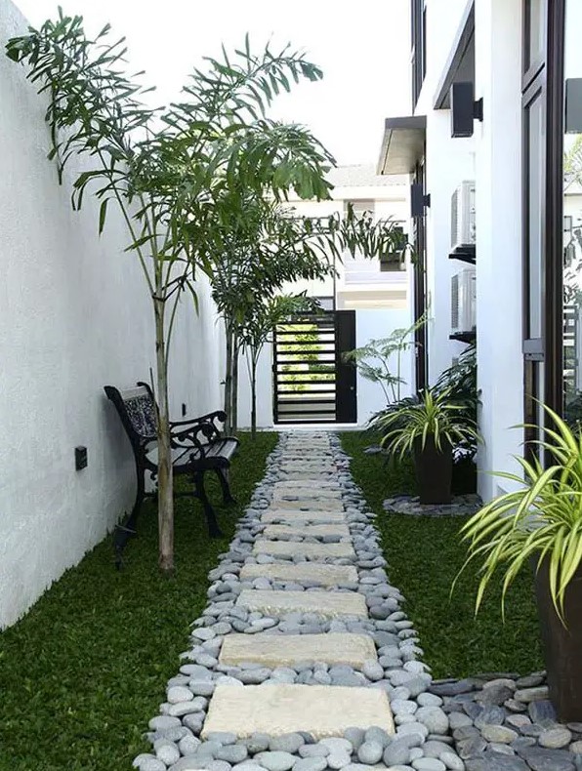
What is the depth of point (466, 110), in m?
5.430
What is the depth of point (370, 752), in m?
2.121
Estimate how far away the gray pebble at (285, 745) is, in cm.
217.6
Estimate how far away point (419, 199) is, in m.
8.891
